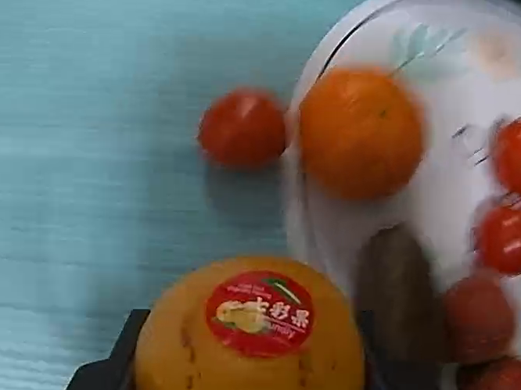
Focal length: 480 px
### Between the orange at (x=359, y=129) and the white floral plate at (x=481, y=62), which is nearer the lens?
the orange

